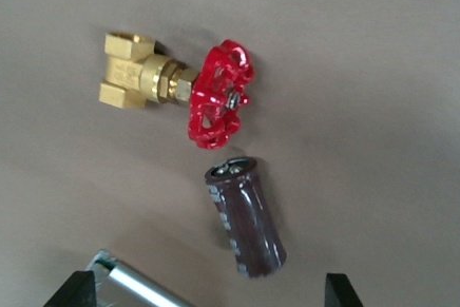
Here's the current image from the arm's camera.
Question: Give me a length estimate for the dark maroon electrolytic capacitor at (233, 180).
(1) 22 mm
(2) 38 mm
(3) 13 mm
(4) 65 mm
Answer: (4)

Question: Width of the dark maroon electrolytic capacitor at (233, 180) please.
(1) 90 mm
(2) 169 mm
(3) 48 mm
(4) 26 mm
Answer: (4)

